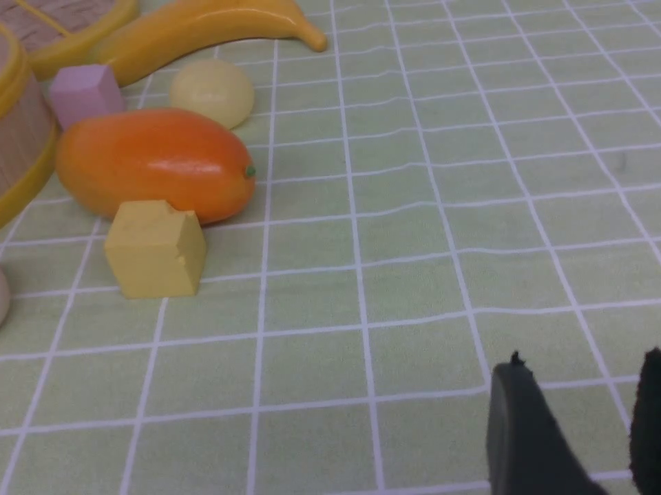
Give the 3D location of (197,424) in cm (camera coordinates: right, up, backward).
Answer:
(-5.4, -7.2, -25.5)

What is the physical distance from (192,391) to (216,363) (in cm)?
1.7

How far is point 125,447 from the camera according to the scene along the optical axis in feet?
0.82

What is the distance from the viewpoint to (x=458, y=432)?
24.2 cm

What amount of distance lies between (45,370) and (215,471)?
0.10 meters

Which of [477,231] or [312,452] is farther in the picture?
[477,231]

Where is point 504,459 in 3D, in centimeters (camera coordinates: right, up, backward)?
(2.4, -2.9, -8.5)

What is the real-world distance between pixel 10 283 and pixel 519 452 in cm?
31.0

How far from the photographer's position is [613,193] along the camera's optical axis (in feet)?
1.11

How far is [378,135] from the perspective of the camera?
402 mm

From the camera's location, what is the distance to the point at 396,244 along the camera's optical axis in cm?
32.5

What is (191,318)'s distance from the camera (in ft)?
0.98

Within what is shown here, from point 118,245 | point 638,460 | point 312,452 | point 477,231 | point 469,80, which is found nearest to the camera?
point 638,460

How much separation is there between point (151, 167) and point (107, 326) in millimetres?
81

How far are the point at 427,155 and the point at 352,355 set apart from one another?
158 mm

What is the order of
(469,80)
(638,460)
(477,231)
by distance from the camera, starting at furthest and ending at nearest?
1. (469,80)
2. (477,231)
3. (638,460)

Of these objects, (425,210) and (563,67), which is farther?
(563,67)

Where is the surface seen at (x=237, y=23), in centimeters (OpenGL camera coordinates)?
(-7.5, 18.1, -50.8)

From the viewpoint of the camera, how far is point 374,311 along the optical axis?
0.956 feet

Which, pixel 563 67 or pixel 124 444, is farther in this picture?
pixel 563 67

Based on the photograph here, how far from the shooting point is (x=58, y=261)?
1.108 ft

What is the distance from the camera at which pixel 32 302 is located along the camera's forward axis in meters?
0.32

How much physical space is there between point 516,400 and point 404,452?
0.499ft
